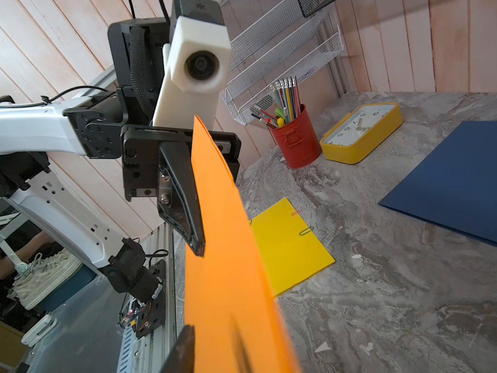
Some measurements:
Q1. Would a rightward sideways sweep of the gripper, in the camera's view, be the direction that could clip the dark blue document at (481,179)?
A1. Yes.

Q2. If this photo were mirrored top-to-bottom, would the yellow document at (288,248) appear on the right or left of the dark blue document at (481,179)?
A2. Left.

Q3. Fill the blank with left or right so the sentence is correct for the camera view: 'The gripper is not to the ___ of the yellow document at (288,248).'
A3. Right.

